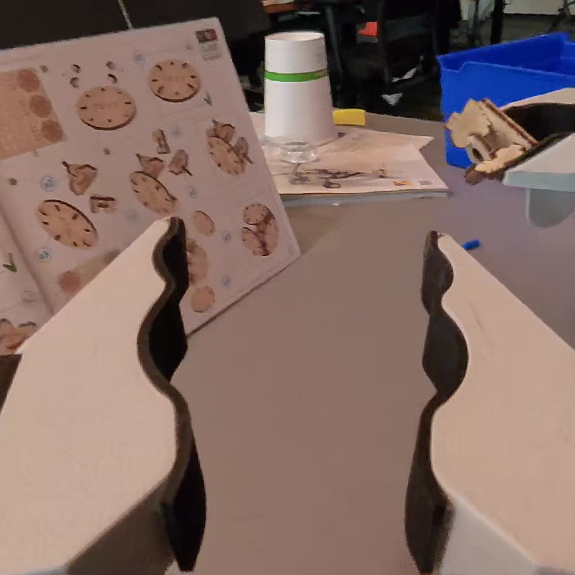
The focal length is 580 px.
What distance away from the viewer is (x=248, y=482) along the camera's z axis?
0.246 m

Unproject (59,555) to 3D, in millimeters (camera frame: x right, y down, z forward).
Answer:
(-25, 29, 65)

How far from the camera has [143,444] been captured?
0.256 feet

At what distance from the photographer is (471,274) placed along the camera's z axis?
4.39 inches

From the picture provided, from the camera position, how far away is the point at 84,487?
73 millimetres

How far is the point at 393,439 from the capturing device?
26.1 centimetres

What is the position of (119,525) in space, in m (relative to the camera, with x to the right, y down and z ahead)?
(-0.019, 0.027, 0.068)

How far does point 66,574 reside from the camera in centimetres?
6.3

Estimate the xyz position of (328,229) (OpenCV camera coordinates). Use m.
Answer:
(0.035, -0.045, 0.456)

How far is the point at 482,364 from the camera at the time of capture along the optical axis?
90 mm

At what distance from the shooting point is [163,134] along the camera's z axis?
342 mm

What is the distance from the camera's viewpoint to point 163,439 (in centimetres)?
7.8
